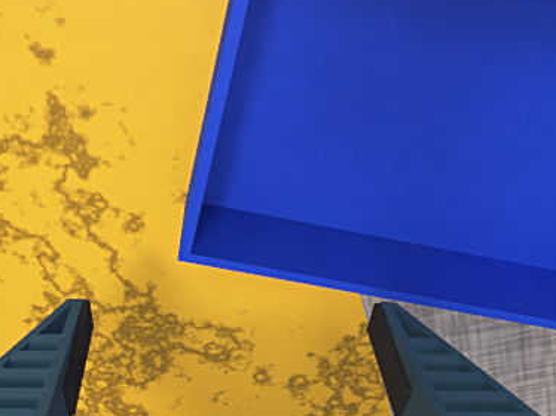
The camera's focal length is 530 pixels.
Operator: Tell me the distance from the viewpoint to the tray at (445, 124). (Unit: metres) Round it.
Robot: Roughly 0.17m.
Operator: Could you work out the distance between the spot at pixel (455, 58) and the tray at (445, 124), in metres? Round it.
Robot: Roughly 0.02m.
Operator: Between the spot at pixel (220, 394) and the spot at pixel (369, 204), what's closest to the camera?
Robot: The spot at pixel (369, 204).
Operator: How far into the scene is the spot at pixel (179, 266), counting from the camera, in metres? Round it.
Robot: Roughly 0.19m.
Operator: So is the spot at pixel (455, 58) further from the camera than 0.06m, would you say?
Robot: Yes.
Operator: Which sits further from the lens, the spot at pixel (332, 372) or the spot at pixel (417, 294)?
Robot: The spot at pixel (332, 372).
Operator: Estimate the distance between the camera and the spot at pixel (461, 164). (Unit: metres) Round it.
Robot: Roughly 0.17m.
